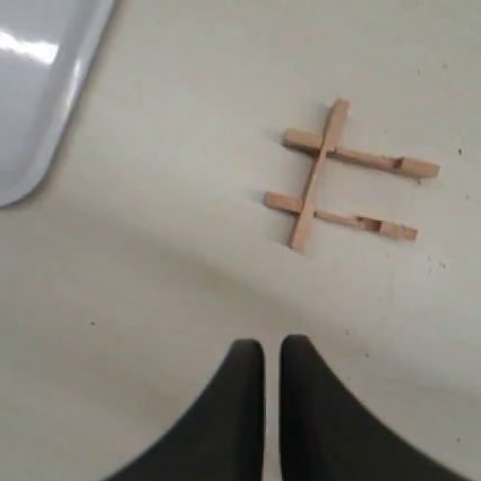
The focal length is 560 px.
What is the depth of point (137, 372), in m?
0.293
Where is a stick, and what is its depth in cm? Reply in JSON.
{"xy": [337, 116], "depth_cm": 28.2}
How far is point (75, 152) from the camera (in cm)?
28.3
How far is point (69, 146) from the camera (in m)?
0.283
